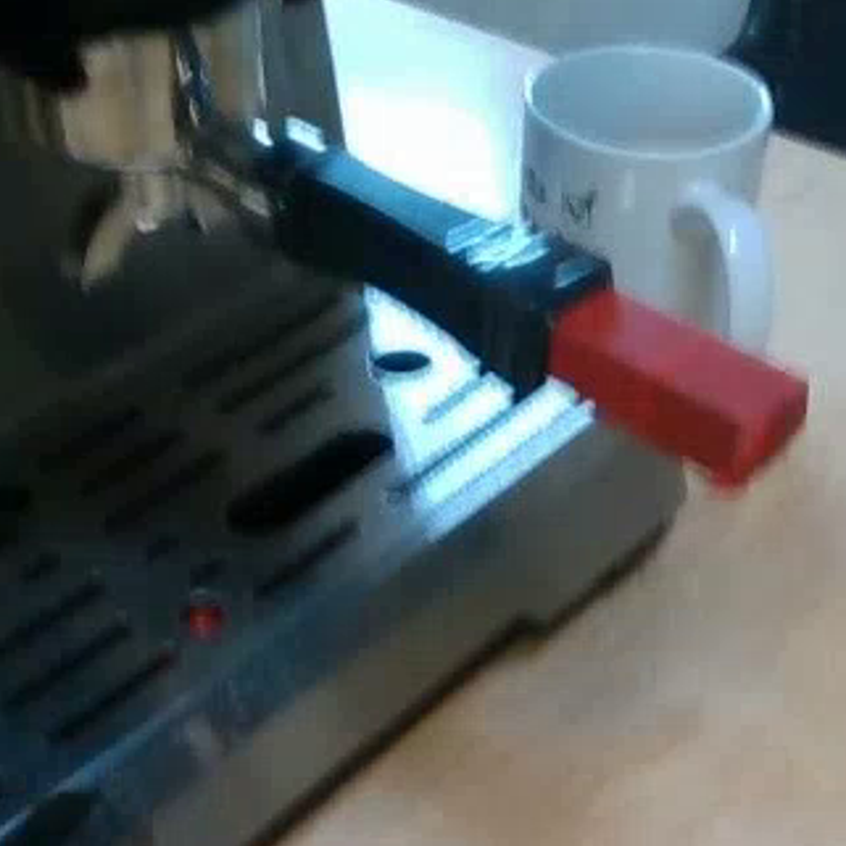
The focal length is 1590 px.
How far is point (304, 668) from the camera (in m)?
0.372
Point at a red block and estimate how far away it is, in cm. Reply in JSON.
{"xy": [676, 386], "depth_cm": 28.3}
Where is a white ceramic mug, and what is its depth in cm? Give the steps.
Position in the image: (636, 183)
Endpoints: (520, 196), (757, 199)
Span in pixels = sqrt((757 - 520)**2 + (199 - 196)**2) = 237 px
True span ~ 7.7 cm
Distance = focal length * true span / span in pixels = 1590 * 7.7 / 237 = 51.7 cm
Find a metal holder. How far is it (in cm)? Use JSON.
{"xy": [148, 117], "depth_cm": 33.4}
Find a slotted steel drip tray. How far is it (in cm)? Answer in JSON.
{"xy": [43, 631], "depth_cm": 37.3}
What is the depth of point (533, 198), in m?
0.525
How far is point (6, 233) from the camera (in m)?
0.406
